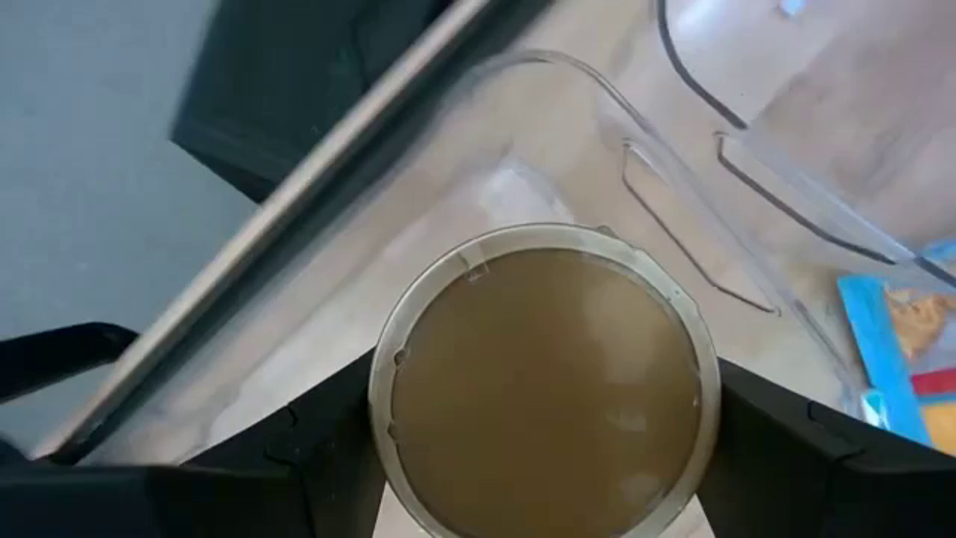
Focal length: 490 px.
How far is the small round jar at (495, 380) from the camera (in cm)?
8.0
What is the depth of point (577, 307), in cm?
7.7
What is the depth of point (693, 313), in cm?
7.9
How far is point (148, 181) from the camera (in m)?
0.96
